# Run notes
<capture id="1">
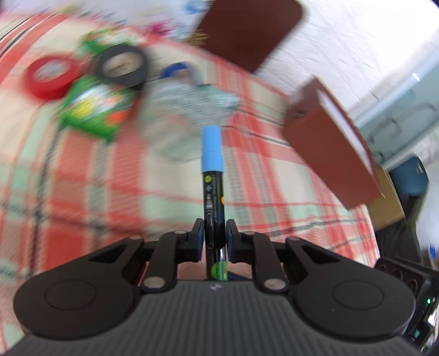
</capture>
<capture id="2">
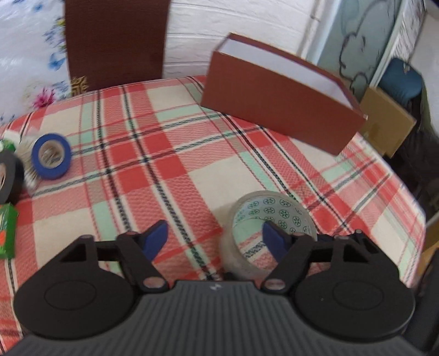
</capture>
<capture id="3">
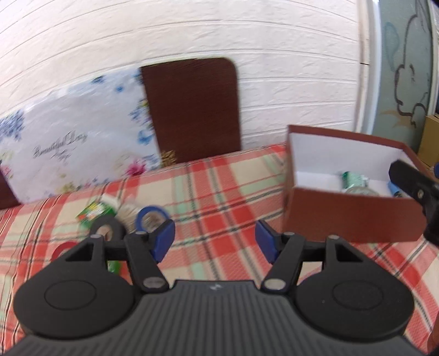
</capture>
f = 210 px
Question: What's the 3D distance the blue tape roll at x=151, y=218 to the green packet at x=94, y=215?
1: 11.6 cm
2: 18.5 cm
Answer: 1

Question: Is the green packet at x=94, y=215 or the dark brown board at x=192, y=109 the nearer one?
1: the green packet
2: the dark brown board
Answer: 1

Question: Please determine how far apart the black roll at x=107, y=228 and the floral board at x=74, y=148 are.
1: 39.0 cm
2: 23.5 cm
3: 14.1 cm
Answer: 2

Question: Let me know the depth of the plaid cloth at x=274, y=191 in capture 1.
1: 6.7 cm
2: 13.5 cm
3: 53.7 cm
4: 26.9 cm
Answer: 4

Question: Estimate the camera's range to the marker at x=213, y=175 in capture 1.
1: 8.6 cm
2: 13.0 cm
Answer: 2

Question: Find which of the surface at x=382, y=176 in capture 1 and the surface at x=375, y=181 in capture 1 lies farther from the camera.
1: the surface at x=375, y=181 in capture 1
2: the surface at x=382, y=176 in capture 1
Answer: 2

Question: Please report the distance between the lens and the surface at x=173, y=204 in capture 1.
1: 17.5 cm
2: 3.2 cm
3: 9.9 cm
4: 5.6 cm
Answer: 1

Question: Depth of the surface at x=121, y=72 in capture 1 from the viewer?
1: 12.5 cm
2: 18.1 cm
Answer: 2

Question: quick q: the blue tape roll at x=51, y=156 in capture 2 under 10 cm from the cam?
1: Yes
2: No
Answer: 2

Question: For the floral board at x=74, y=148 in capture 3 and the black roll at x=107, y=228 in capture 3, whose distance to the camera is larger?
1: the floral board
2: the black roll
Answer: 1

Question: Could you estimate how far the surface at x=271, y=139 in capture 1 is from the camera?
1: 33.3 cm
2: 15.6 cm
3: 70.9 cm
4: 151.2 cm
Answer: 1

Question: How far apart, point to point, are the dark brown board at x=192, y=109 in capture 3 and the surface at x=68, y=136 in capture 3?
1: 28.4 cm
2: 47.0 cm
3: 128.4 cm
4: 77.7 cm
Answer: 1

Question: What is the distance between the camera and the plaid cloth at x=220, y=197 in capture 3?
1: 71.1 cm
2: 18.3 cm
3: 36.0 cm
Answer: 3

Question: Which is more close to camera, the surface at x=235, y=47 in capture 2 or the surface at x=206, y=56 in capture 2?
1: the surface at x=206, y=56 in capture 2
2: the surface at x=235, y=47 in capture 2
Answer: 2

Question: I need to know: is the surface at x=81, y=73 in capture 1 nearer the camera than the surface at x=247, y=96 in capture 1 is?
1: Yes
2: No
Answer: 1

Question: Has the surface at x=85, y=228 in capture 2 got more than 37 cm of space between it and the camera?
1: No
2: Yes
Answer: 1

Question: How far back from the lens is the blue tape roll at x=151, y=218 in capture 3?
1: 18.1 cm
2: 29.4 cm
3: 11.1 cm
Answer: 2

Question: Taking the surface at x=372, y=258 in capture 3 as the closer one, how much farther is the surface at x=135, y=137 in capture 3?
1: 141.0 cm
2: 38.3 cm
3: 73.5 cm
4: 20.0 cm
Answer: 4

